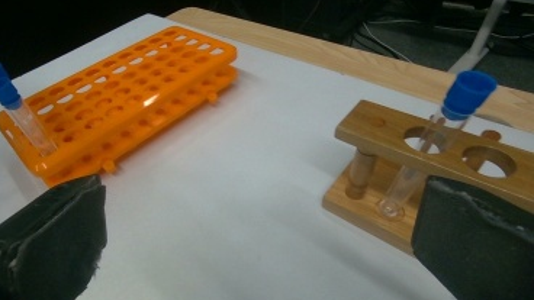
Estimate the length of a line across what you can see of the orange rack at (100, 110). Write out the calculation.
Real size ≈ 23.6 cm
Edges: (21, 159), (235, 52)
Apparent size = √((235 − 21)² + (159 − 52)²) = 239 px
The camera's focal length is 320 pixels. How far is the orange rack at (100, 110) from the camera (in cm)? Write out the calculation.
Depth = focal length × real size ÷ apparent size = 320 × 23.6 ÷ 239 = 31.6 cm
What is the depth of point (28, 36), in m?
0.93
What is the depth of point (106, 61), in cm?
37.1
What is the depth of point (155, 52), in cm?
37.7
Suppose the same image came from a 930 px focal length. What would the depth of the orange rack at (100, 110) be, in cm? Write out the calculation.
Depth = focal length × real size ÷ apparent size = 930 × 23.6 ÷ 239 = 91.8 cm
